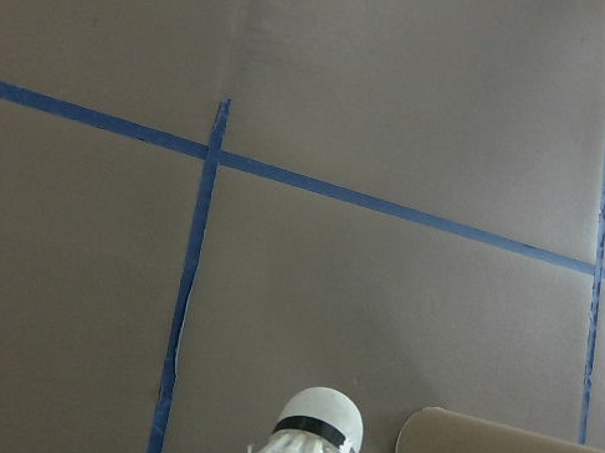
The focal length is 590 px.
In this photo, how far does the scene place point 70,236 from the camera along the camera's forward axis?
0.357 m

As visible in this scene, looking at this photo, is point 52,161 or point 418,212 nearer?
point 52,161

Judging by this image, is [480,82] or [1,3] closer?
[1,3]

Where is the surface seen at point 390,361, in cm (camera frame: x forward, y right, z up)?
(45.4, 6.9, -10.6)

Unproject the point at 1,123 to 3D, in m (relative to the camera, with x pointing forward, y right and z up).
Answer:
(0.347, -0.176, 0.060)

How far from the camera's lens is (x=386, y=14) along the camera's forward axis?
48.8 centimetres

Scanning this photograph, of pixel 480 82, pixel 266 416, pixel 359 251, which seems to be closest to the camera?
pixel 266 416

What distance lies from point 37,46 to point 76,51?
22 millimetres

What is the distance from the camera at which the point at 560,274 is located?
1.804 ft

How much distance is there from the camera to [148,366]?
0.369 meters

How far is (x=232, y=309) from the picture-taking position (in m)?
0.399

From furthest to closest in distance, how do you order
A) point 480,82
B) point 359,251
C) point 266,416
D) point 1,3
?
point 480,82, point 359,251, point 266,416, point 1,3

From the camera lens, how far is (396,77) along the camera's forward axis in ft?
1.594

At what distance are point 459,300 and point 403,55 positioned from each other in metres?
0.210

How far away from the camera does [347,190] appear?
1.482 ft

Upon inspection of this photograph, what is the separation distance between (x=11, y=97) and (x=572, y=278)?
1.616 feet

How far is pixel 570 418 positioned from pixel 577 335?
7.8cm

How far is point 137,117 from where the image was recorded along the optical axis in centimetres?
38.4

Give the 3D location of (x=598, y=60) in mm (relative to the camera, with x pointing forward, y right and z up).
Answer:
(605, 301, 169)

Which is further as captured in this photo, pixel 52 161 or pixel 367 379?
pixel 367 379

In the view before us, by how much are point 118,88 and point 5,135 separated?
7.5 centimetres

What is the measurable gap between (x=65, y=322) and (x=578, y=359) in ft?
1.501

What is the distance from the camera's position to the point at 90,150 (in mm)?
368
